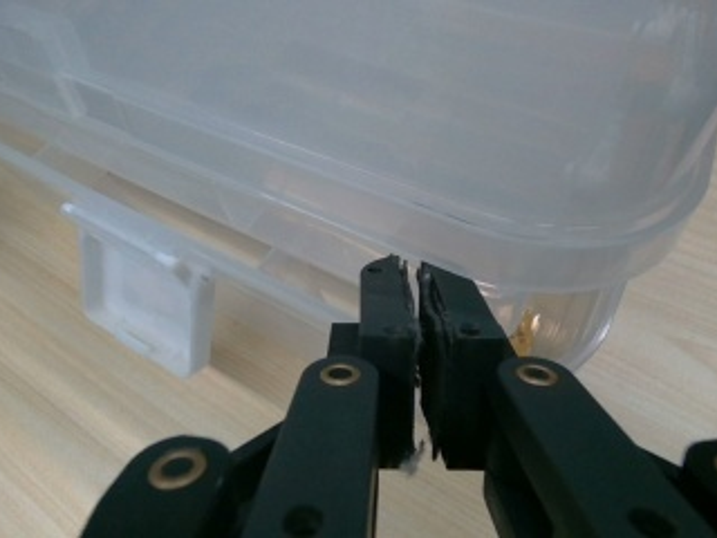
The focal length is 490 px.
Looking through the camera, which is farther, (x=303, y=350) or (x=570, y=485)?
(x=303, y=350)

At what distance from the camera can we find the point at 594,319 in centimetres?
23.4

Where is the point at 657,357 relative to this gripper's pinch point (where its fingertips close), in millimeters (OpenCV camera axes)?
(130, 35, 113)

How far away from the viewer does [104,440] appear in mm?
241

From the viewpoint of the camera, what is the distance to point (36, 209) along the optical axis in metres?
0.33

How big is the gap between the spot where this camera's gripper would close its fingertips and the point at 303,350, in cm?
15.0

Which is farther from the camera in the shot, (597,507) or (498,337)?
(498,337)

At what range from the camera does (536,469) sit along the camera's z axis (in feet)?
0.20

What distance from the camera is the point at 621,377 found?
0.733ft

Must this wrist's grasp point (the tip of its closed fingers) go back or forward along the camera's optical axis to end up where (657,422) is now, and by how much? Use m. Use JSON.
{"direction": "forward", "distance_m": 0.099}

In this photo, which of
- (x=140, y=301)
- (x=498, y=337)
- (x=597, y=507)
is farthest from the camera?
(x=140, y=301)

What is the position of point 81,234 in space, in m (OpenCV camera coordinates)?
(-0.111, -0.014, 0.197)

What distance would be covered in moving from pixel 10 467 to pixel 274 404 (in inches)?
5.24

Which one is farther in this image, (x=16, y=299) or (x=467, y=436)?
(x=16, y=299)

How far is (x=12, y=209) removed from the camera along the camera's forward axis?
0.34 meters

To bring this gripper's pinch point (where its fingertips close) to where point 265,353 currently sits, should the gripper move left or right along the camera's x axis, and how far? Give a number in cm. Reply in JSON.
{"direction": "left", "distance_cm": 5.9}

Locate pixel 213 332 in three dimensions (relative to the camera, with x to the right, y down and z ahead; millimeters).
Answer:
(-78, 35, 265)

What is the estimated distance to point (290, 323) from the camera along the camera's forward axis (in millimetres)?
261

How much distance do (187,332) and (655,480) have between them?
0.546ft

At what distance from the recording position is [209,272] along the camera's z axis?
17.1 centimetres

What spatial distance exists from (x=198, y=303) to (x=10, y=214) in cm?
24.4

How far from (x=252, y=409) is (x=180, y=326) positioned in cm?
7.2

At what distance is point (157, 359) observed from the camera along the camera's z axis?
0.20 m

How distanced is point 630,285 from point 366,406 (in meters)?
0.23

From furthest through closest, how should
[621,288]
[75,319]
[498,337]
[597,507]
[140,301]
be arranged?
[75,319] → [621,288] → [140,301] → [498,337] → [597,507]

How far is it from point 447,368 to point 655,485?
0.111 ft

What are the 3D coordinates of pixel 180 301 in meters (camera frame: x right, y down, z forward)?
(-0.066, 0.012, 0.182)
